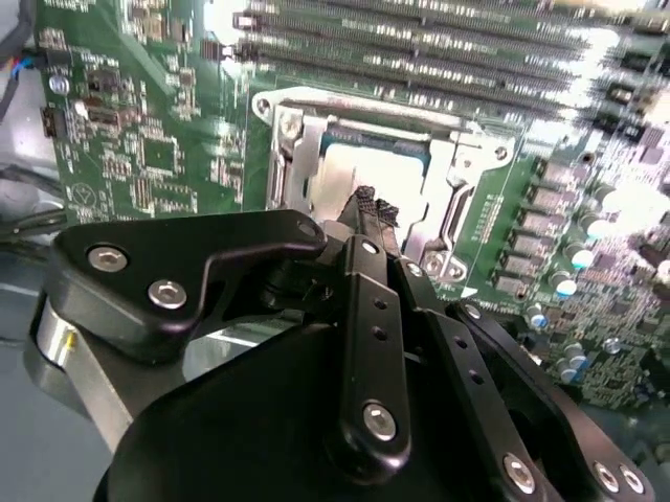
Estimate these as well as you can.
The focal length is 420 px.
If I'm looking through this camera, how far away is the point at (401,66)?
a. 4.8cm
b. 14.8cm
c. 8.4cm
b.
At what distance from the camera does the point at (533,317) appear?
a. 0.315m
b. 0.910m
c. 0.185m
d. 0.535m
c.
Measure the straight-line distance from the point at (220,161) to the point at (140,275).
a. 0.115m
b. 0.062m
a.
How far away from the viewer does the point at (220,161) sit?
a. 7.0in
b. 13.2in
a.
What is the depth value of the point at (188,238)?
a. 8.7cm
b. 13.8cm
a.
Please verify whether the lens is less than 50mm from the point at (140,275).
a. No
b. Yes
a.
